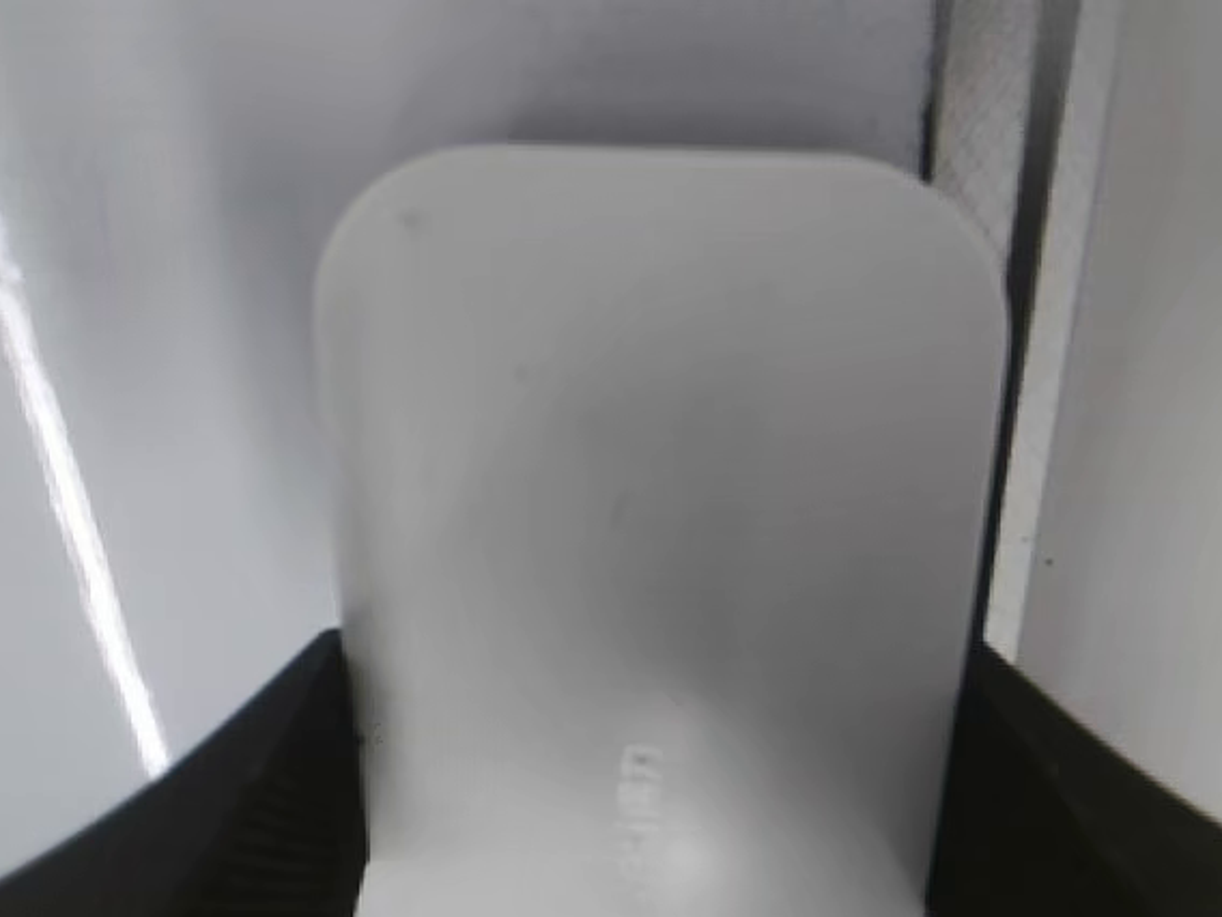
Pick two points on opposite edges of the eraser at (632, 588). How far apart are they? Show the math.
Actual size ≈ 6.1 cm
Opposite edges: (343, 588), (973, 588)
Size in the image = 973 - 343 = 630 px
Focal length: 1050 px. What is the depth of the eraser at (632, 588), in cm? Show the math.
Depth = focal length · actual size / size in the image = 1050 · 6.1 / 630 = 10.2 cm
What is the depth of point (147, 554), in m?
0.141
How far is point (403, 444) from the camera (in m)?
0.099
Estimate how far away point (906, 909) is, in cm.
11.4
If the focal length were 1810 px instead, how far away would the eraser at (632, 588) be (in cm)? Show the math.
Depth = focal length · actual size / size in the image = 1810 · 6.1 / 630 = 17.5 cm
